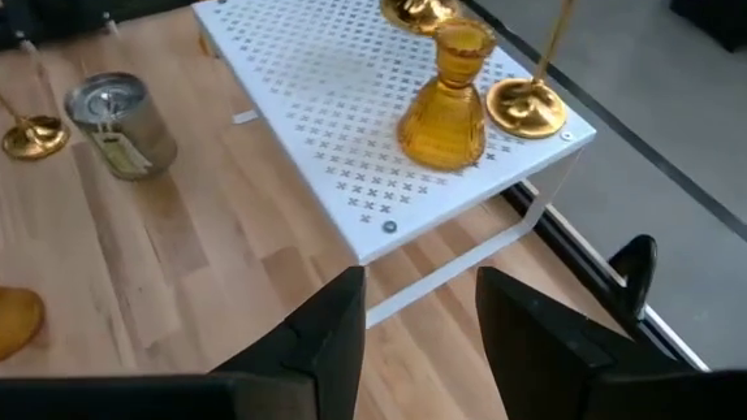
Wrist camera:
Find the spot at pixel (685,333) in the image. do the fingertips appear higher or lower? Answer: higher
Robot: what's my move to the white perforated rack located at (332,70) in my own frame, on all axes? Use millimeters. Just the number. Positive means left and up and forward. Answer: +61, +40, +292
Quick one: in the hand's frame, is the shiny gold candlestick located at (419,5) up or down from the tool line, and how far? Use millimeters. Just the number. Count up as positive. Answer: +88
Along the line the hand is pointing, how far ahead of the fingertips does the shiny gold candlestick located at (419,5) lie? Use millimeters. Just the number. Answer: 253
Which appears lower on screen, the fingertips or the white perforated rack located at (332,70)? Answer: the fingertips
